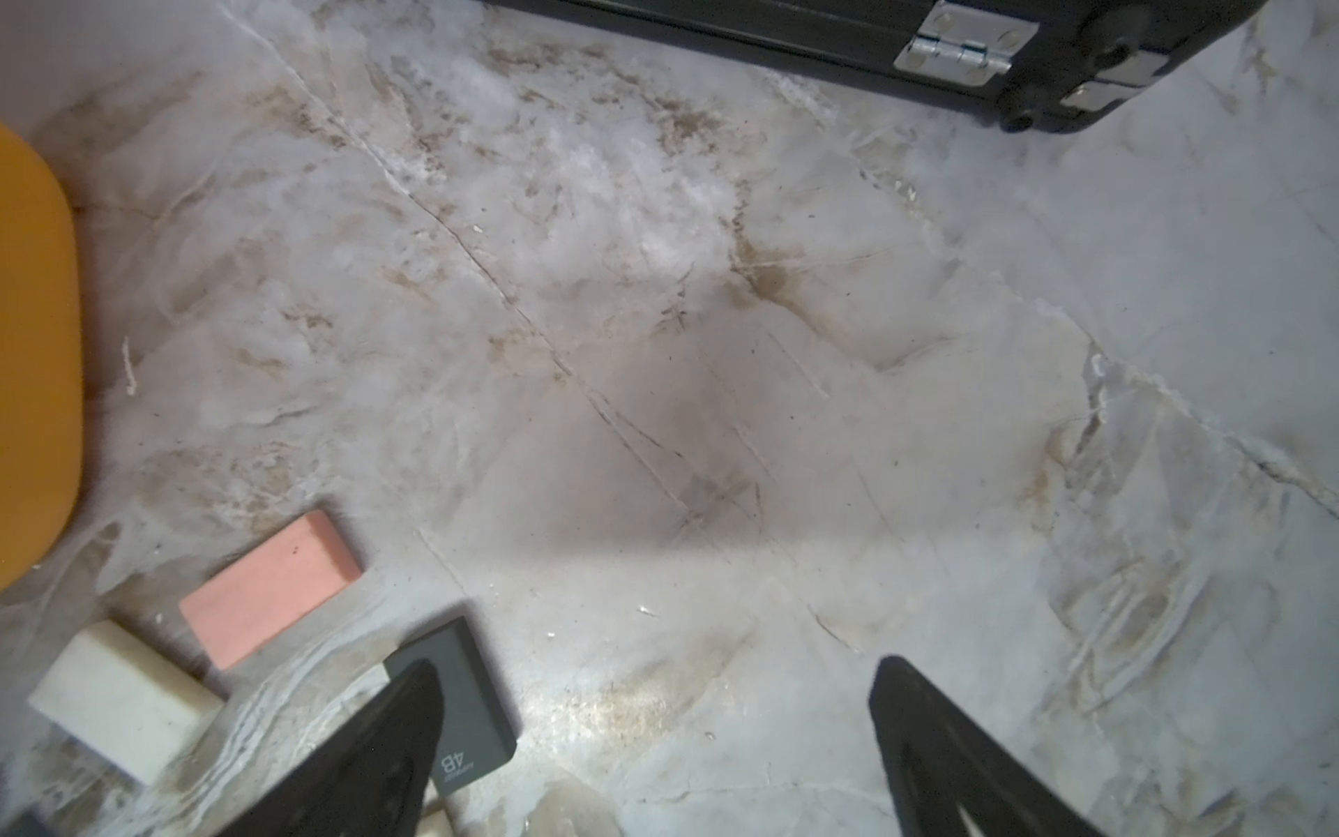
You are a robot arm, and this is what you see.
[request] If the camera were pointing due south, would the white eraser near 114,692 be east or west of the dark eraser near 476,745?
[reply] east
[request] Horizontally in the camera view, the space between the white eraser near 114,692 and the dark eraser near 476,745 lies on which side of the dark eraser near 476,745, left or right?
[reply] left
